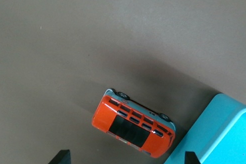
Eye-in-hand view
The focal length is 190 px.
* **the small orange bus at (133, 130) distance along gripper axis:** 9.1 cm
